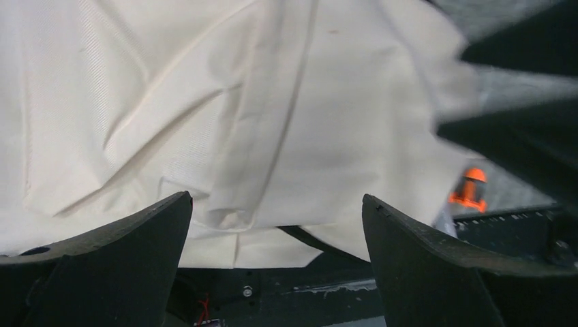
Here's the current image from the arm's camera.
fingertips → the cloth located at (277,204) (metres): 0.10
